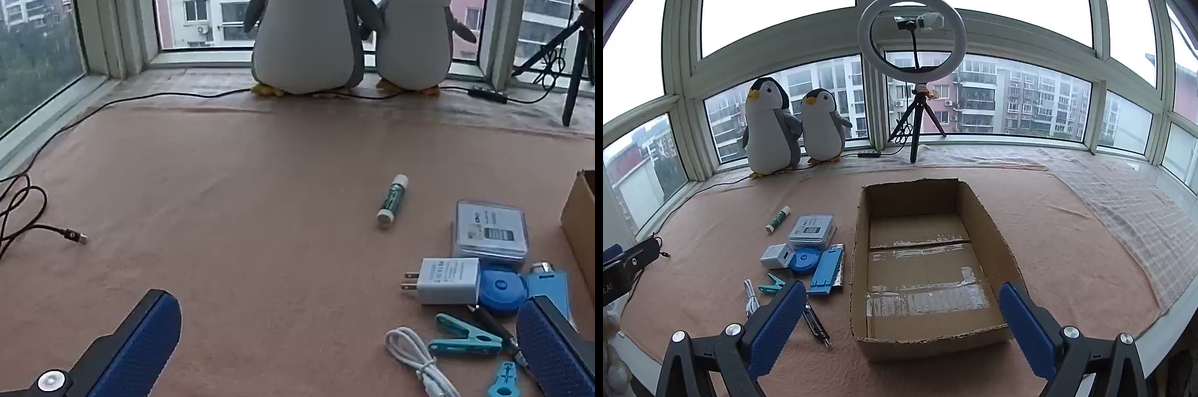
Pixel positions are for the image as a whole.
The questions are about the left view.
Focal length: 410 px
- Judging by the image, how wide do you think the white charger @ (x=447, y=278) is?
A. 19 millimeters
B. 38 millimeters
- B
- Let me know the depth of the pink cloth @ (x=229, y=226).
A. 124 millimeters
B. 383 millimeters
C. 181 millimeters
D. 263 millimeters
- B
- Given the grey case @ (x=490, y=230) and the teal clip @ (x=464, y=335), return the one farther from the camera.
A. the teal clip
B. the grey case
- B
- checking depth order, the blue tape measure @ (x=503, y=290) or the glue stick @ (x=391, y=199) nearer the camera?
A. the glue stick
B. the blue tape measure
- B
